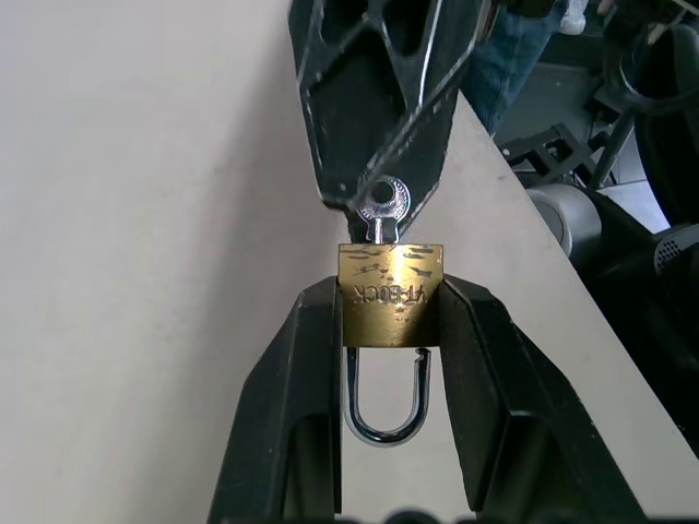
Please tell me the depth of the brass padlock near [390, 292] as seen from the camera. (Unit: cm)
9.3 centimetres

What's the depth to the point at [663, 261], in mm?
319 millimetres

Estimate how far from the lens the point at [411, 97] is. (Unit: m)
0.077 metres

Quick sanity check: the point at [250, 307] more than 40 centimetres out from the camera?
no

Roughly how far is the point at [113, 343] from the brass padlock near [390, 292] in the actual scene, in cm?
13.1 centimetres

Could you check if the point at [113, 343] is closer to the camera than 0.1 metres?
no

